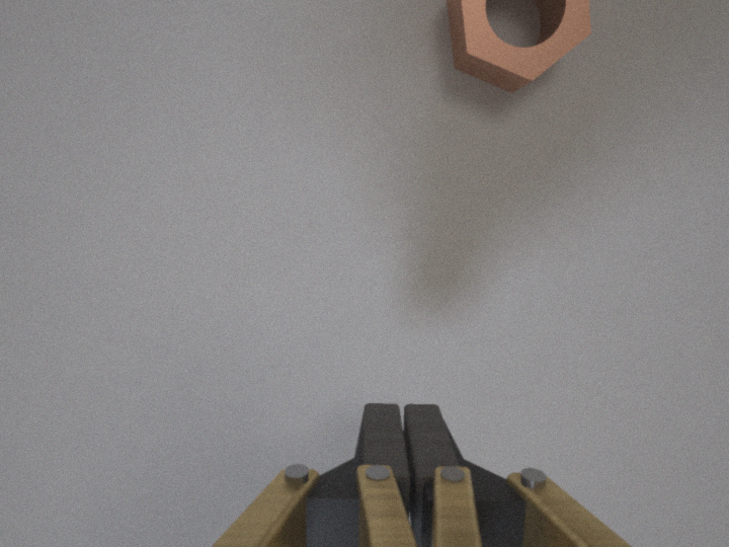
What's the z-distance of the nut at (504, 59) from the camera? 12.6 centimeters.
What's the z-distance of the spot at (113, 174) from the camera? 14.6 centimeters.
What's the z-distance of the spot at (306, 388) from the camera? 15.8 centimeters.
